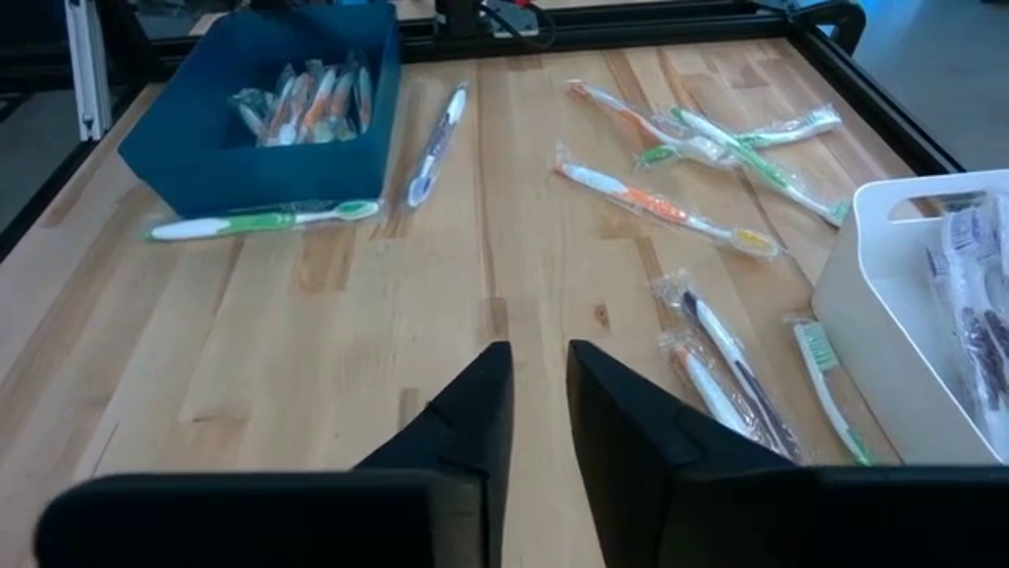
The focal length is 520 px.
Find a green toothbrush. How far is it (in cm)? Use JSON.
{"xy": [355, 210], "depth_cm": 40.0}
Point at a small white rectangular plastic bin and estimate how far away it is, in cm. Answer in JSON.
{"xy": [874, 302], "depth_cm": 26.1}
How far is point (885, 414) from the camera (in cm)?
26.5
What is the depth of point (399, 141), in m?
0.472
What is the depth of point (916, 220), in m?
0.301
